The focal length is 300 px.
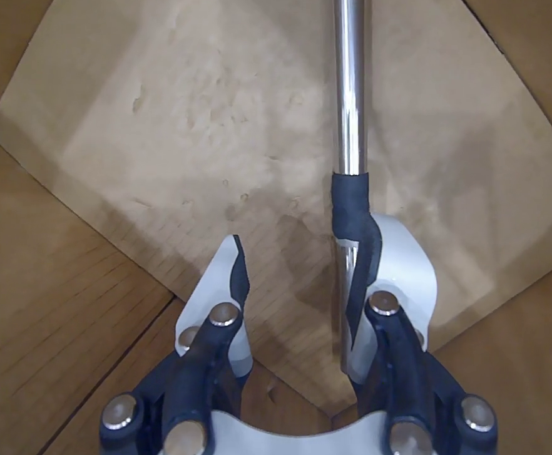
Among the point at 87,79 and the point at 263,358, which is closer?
the point at 87,79

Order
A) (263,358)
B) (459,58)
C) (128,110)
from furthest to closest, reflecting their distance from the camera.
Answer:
(263,358) → (128,110) → (459,58)

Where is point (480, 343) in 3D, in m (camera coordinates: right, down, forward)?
(0.120, 0.072, 0.165)

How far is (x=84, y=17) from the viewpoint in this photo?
0.15 m

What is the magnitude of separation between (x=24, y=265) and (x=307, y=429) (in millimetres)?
190

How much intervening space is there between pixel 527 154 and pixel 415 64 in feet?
0.25

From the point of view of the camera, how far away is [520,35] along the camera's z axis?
10.8 centimetres

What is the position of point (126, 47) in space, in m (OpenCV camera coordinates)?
(-0.075, -0.088, 0.154)

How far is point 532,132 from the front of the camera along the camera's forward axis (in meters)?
0.14

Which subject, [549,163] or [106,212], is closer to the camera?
[549,163]

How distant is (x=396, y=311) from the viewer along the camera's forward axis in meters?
0.08

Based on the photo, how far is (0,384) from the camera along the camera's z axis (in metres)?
0.11

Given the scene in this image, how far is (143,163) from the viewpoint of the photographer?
6.87 inches

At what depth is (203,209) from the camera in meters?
0.18

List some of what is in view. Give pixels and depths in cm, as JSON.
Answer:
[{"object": "polished steel rod", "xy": [348, 49], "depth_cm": 12.4}]

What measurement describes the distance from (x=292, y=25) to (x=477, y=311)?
192mm

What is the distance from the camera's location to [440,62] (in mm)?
133

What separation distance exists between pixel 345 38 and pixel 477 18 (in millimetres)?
65
